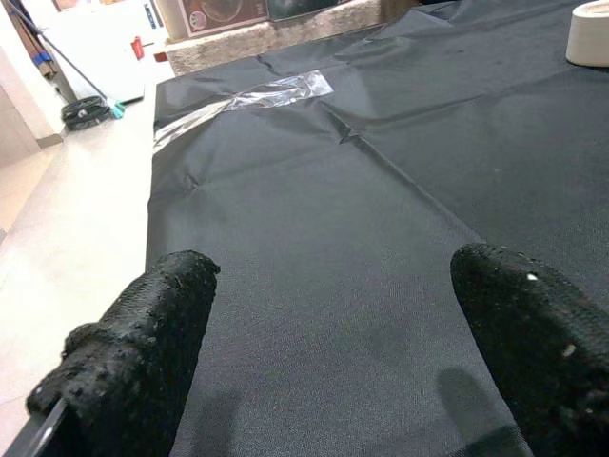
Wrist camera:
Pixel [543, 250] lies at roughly 15.4 centimetres from the camera.
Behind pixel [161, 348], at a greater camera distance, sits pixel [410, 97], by 23.6 centimetres.
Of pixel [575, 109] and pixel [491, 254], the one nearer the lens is pixel [491, 254].
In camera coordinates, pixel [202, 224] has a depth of 21.6 centimetres.
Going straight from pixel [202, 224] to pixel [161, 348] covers 15.6 centimetres.
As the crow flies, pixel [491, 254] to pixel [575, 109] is 21.2 centimetres.
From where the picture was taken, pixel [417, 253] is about 16.7 centimetres away.
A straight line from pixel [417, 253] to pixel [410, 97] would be 17.9 centimetres long.
